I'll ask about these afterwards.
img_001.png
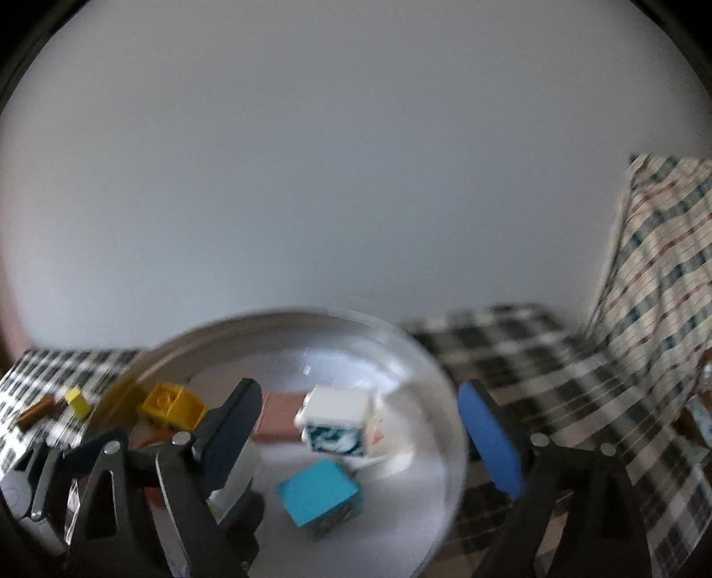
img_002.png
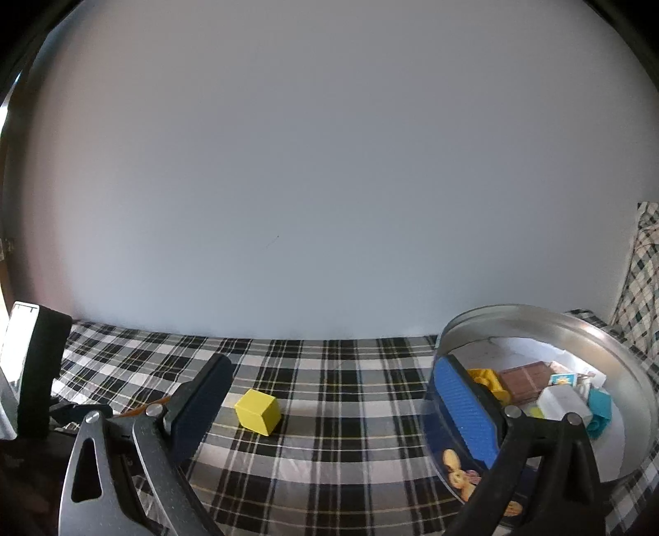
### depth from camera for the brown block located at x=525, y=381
192 mm

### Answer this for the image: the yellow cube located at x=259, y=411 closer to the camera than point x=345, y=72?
yes

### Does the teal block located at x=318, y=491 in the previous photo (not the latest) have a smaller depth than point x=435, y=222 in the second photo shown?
yes

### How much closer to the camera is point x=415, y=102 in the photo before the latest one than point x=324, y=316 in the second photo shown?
102 mm

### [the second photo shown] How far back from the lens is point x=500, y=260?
309 mm

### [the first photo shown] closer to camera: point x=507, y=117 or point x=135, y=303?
point x=507, y=117

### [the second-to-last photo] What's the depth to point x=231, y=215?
269 mm

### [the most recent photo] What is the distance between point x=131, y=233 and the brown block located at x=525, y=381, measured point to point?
558 mm

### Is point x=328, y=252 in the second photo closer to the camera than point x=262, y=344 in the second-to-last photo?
no

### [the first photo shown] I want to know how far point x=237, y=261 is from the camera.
293 mm

